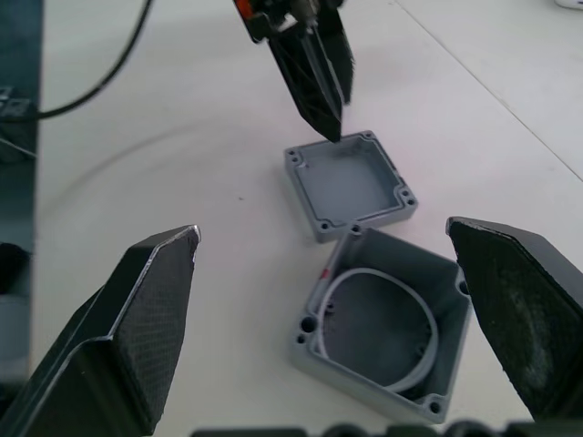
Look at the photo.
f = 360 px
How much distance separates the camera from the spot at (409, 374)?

175 millimeters.

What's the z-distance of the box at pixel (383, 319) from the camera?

199 millimeters.

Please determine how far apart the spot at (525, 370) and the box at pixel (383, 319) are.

132 millimeters.

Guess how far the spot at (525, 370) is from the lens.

70 millimeters.

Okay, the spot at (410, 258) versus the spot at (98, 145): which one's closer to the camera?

The spot at (410, 258).

